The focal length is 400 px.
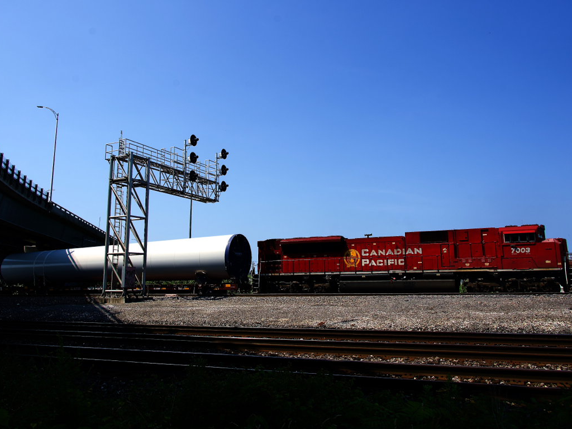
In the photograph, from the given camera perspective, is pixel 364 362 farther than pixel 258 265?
No

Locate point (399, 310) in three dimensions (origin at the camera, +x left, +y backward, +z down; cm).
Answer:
(-409, -1420, 345)

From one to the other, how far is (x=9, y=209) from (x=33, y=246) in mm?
10764

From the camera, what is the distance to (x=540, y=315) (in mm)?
11949

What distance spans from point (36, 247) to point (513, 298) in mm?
37096

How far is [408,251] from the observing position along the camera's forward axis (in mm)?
22192

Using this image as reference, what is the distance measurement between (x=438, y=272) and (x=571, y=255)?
7.49 m

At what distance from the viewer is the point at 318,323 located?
1196 centimetres

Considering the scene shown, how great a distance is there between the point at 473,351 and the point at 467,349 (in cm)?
11

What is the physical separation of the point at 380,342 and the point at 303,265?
52.3 feet

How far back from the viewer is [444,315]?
1236cm

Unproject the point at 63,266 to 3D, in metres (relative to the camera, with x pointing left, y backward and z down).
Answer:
(15.15, -27.63, 3.52)

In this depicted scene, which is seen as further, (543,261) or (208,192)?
(208,192)

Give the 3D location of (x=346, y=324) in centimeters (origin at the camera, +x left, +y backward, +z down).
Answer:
(-177, -1162, 322)

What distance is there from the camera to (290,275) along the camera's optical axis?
24.1 metres

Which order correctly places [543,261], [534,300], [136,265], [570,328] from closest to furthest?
1. [570,328]
2. [534,300]
3. [543,261]
4. [136,265]

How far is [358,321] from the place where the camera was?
39.5ft

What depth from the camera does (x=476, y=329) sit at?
1008cm

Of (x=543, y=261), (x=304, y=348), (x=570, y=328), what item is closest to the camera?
(x=304, y=348)

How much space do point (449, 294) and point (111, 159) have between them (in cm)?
1988

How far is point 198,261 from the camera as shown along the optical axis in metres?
23.8

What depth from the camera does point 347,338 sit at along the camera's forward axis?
30.6 ft

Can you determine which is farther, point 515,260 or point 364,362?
point 515,260
